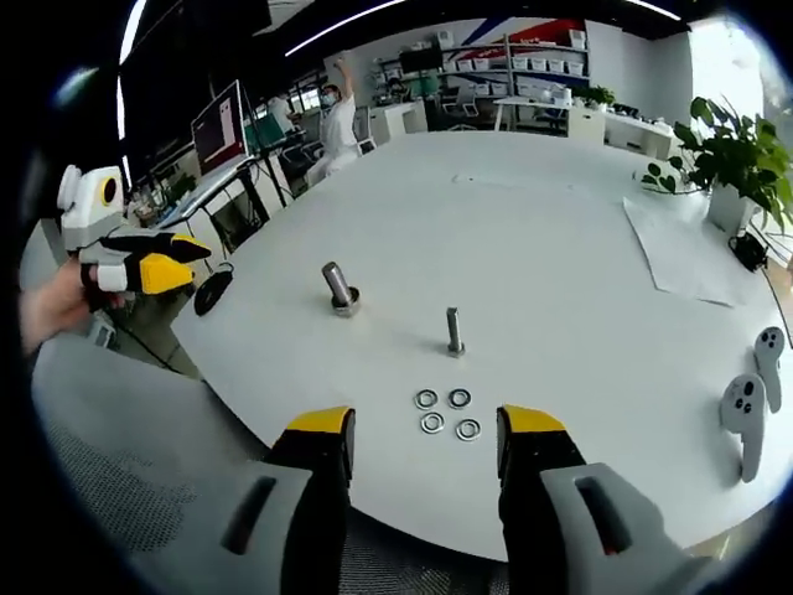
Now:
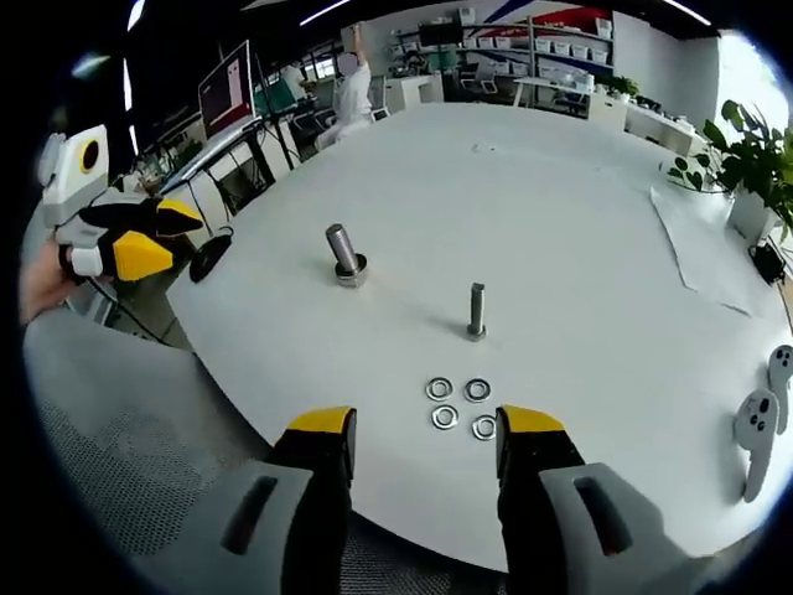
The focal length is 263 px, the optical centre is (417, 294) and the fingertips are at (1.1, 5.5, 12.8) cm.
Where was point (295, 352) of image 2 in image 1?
[298, 376]
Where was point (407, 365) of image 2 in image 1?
[397, 382]
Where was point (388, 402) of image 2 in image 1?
[382, 413]
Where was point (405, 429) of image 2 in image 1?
[398, 435]
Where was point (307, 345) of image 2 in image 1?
[309, 369]
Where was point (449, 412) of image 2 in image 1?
[435, 419]
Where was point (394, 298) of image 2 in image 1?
[384, 325]
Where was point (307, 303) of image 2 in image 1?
[305, 332]
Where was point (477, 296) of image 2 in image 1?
[452, 318]
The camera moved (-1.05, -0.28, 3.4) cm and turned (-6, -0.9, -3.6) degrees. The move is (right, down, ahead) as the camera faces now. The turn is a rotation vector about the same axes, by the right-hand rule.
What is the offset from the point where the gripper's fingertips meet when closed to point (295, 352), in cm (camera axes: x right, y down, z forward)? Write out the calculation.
Same point in image 1: (298, 376)
Lens distortion: too large to triangulate
Depth by eye ≈ 23.0 cm
Right of the camera ≈ -11.8 cm
Down from the camera ≈ 5.6 cm
From the fingertips = (right, down, depth) − fingertips = (-11.8, 5.6, 23.0) − (1.1, 5.5, 12.8) = (-12.9, 0.1, 10.2) cm
Between the fingers? no
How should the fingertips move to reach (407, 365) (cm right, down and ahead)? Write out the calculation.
Same point in image 1: (397, 382)
Lens distortion: too large to triangulate
Depth by eye ≈ 20.8 cm
Right of the camera = (x − centre x) × depth ÷ focal length = (407 − 417) × 20.8 ÷ 263 = -0.8 cm
Down from the camera = (y − centre y) × depth ÷ focal length = (365 − 294) × 20.8 ÷ 263 = 5.6 cm
From the fingertips = (right, down, depth) − fingertips = (-0.8, 5.6, 20.8) − (1.1, 5.5, 12.8) = (-1.9, 0.1, 8.0) cm
Between the fingers? no
